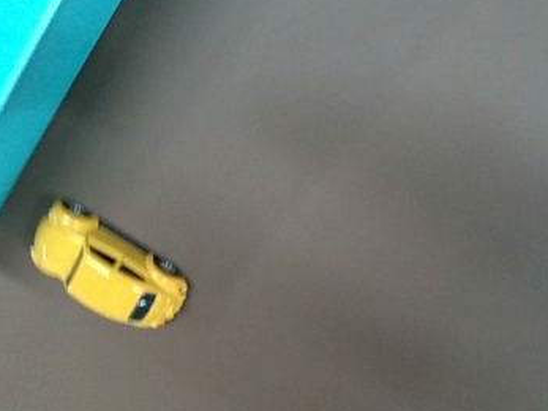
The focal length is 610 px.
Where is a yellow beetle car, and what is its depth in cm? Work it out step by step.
Location: (128, 283)
Opposite edges: (38, 227), (176, 314)
Size in the image = √((176 - 38)² + (314 - 227)²) = 163 px
Actual size ≈ 10.4 cm
Distance = focal length × actual size / size in the image = 610 × 10.4 / 163 = 38.9 cm
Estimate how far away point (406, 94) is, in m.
0.351
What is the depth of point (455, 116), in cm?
35.2
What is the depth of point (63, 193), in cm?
40.4
